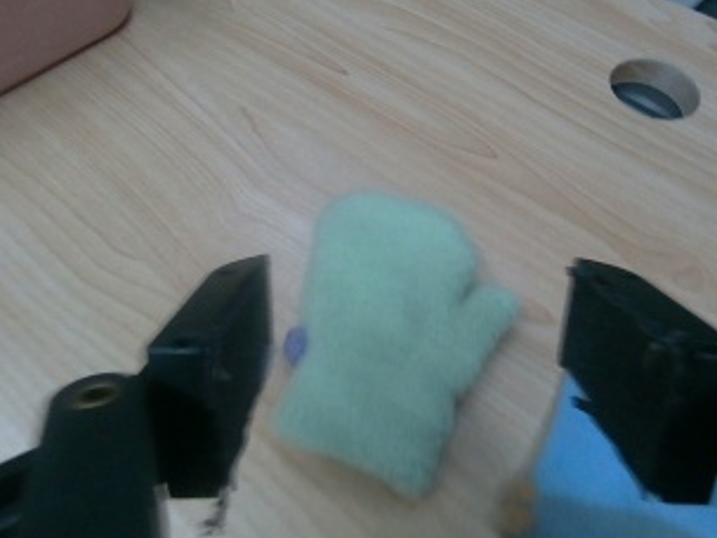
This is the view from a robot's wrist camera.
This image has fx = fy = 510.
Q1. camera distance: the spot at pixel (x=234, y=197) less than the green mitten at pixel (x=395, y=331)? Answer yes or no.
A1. No.

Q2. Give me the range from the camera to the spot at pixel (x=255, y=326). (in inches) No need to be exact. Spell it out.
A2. Four inches.

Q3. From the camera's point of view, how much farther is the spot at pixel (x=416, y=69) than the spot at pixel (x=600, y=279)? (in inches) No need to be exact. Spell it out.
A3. Eight inches.

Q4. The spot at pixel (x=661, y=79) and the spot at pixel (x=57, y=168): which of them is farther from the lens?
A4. The spot at pixel (x=661, y=79).

